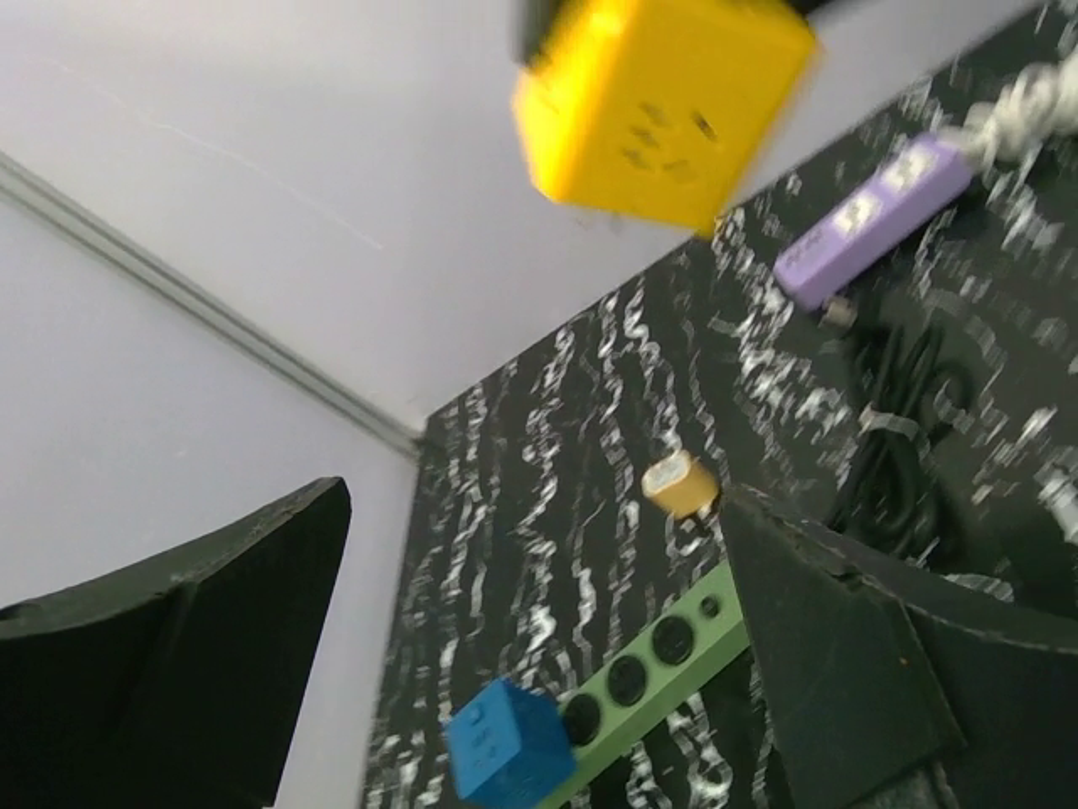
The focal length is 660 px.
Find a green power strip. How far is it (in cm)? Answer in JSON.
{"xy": [698, 636], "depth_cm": 44.7}
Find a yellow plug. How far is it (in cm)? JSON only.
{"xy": [649, 101], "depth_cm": 16.5}
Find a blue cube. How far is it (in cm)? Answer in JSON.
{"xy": [511, 750], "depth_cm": 42.4}
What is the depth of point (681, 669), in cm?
44.2
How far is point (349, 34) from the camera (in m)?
0.61
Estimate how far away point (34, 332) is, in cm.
66.4
